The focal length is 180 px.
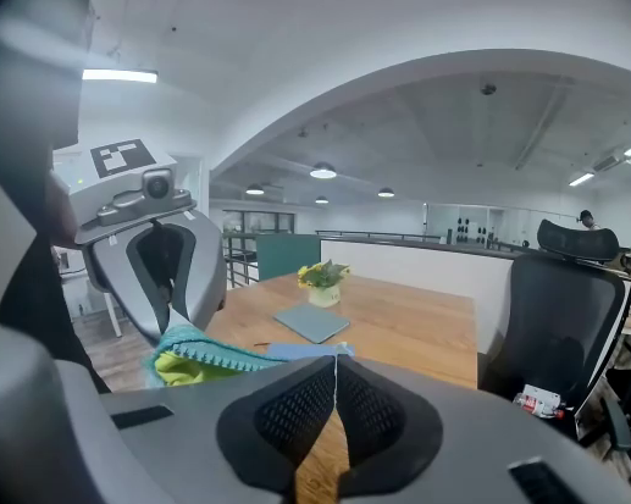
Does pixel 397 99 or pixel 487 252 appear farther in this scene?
pixel 397 99

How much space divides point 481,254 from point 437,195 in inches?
201.83

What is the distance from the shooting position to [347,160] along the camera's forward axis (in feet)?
15.006

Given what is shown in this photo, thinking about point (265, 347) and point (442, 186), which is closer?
point (265, 347)

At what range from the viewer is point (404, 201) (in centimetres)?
546.7

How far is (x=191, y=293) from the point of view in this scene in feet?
0.285

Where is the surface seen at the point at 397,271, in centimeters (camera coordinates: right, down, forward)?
(43.7, 10.2, 92.2)

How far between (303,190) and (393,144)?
9.492ft

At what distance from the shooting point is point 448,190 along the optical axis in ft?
14.376

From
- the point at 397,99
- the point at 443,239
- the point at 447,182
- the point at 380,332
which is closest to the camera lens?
the point at 380,332

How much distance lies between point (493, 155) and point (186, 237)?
5.925 m

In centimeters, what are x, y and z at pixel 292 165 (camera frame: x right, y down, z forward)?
(-60.4, -216.3, 443.1)

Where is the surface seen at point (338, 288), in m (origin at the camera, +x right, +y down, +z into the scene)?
(0.091, 0.146, 0.719)

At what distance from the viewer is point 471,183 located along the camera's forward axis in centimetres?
395.4

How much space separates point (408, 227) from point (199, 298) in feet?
20.303

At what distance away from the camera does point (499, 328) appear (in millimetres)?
557

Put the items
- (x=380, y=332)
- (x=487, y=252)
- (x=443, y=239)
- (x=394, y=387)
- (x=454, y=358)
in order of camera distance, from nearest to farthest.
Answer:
(x=394, y=387)
(x=454, y=358)
(x=380, y=332)
(x=487, y=252)
(x=443, y=239)

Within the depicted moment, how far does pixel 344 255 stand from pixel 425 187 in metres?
5.044

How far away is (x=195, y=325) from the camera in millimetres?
79

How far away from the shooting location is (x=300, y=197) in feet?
18.440

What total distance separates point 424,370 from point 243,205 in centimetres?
556.5

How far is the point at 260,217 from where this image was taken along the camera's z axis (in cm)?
548.0

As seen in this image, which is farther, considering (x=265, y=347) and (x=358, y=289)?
(x=358, y=289)
